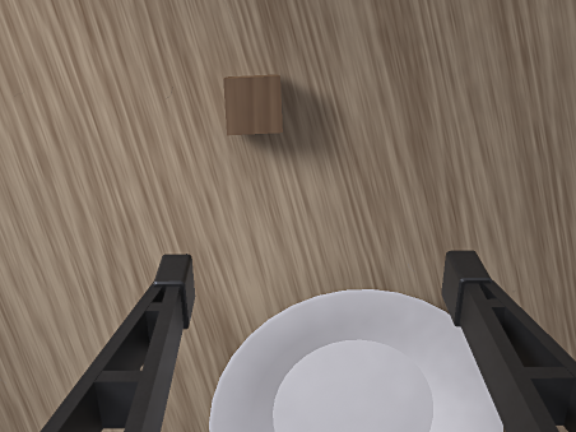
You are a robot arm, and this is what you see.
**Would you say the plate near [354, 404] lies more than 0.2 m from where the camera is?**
yes

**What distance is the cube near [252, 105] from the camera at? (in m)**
Its depth is about 0.316 m.

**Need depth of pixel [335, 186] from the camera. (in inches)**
I'd say 14.2 in.

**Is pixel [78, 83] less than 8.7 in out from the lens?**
no

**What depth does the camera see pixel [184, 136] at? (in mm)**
347 mm or so.

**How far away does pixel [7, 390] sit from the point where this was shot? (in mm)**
Maybe 380 mm.

